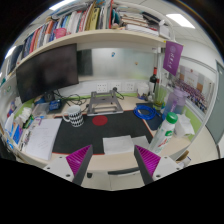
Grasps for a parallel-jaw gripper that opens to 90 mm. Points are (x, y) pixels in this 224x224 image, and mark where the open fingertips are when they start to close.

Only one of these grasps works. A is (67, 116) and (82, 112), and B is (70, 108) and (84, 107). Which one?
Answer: A

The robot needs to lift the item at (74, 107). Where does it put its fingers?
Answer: [[67, 117], [82, 112]]

